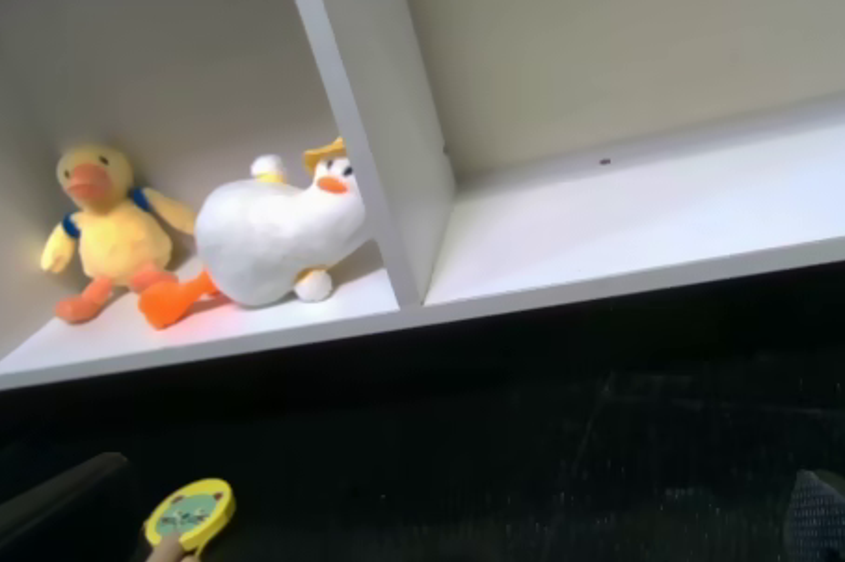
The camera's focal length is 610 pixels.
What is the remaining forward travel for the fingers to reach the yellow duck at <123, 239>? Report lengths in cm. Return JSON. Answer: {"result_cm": 33.5}
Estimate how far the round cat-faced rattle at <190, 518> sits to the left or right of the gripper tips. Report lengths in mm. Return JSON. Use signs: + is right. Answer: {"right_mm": -135}
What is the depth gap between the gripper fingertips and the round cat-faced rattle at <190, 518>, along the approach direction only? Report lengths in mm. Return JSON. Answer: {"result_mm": 159}
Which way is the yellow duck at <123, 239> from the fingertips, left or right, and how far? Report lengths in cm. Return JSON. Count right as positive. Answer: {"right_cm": -23.3}
